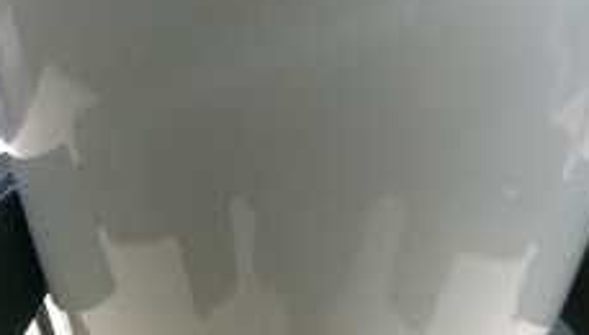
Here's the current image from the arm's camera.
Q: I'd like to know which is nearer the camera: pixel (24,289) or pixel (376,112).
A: Pixel (376,112).
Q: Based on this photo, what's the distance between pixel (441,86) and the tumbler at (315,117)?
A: About 1.0 centimetres.
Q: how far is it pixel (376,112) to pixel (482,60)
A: About 0.9 centimetres.
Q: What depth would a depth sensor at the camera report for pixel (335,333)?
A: About 5.9 centimetres.
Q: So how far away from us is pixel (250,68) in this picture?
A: About 4.4 centimetres.
